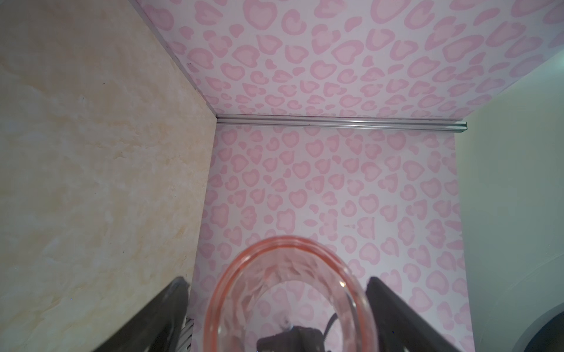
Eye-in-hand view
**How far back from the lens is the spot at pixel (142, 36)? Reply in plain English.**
Judging by eye, the spot at pixel (142, 36) is 414 mm from the camera.

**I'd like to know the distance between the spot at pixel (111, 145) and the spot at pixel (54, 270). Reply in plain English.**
The distance separating the spot at pixel (111, 145) and the spot at pixel (54, 270) is roughly 197 mm.

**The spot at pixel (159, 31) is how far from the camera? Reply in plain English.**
From where the picture was taken, the spot at pixel (159, 31) is about 479 mm away.

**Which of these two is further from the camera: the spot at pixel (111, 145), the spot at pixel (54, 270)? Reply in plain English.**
Of the spot at pixel (111, 145) and the spot at pixel (54, 270), the one sitting further away is the spot at pixel (111, 145).

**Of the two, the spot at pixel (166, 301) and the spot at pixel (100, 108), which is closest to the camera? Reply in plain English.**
Between the spot at pixel (166, 301) and the spot at pixel (100, 108), the lens is nearest to the spot at pixel (166, 301).

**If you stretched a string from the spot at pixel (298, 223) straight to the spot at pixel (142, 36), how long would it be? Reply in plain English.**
As the crow flies, the spot at pixel (298, 223) to the spot at pixel (142, 36) is 672 mm.

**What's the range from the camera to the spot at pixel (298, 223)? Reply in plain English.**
Along the camera's viewing axis, the spot at pixel (298, 223) is 757 mm out.

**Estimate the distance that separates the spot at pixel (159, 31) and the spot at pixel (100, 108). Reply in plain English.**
Straight-line distance, the spot at pixel (159, 31) to the spot at pixel (100, 108): 265 mm.

